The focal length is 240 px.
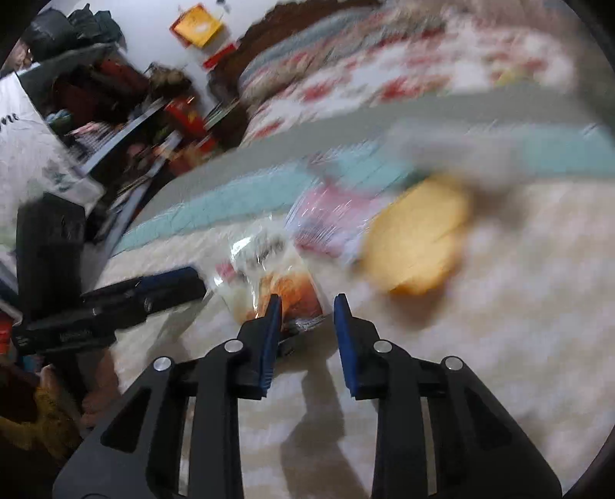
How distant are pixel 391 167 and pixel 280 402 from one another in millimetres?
211

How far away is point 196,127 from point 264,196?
191.4 cm

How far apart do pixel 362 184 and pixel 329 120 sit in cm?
20.5

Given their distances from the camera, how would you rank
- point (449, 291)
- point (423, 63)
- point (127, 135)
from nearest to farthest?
point (449, 291) < point (423, 63) < point (127, 135)

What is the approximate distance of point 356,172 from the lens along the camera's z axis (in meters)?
0.22

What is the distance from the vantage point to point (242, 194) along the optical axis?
12.05 inches

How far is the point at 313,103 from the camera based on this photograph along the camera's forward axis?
0.67 metres

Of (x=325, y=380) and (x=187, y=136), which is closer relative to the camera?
(x=325, y=380)

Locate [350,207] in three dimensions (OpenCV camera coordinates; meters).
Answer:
(0.034, -0.031, 0.184)

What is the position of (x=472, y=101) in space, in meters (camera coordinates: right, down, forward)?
(0.220, -0.194, 0.214)

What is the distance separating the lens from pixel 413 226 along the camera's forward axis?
0.14 meters

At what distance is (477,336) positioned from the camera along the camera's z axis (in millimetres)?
95

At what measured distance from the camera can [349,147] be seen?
0.26 meters

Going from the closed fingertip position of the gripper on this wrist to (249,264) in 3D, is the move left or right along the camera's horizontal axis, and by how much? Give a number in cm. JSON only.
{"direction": "left", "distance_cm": 4.4}

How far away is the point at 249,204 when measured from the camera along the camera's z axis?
0.28m

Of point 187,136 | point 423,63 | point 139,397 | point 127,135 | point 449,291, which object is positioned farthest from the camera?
point 187,136

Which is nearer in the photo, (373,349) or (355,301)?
(373,349)

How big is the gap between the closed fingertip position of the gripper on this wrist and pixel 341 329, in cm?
3.4

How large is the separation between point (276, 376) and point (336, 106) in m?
0.64

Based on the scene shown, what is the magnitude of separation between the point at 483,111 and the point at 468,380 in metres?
0.30

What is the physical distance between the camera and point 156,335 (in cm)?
22.1

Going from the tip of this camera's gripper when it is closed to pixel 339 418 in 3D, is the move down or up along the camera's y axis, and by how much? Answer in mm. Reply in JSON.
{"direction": "down", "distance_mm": 58}

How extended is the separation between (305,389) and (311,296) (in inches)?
2.29

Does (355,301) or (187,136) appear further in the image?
(187,136)

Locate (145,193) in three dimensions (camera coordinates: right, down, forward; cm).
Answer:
(-99.9, -33.2, 119.5)

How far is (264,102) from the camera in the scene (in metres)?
1.08

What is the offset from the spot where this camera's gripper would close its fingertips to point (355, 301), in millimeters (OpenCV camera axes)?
(29, -3, 16)
